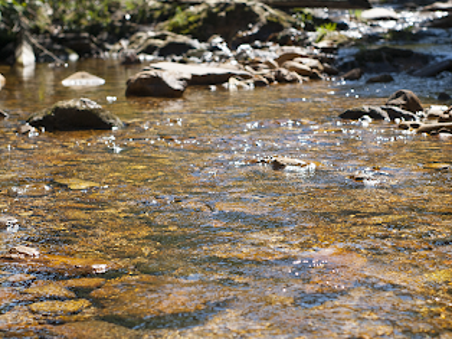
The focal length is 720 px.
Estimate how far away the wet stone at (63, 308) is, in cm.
310.2
